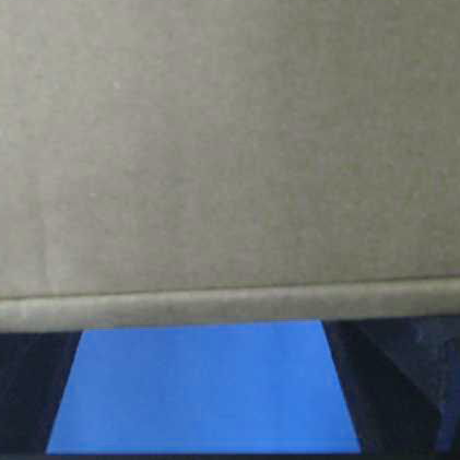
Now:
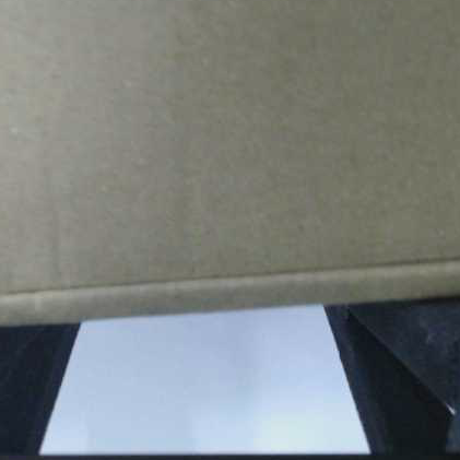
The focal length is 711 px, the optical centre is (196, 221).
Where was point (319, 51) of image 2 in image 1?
moved
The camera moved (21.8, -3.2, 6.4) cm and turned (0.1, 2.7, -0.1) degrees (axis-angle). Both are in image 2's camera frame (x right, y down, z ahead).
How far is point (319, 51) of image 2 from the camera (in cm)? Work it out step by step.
Match in image 1: it moved, so can't triangulate
Estimated depth ~ 8.0 cm
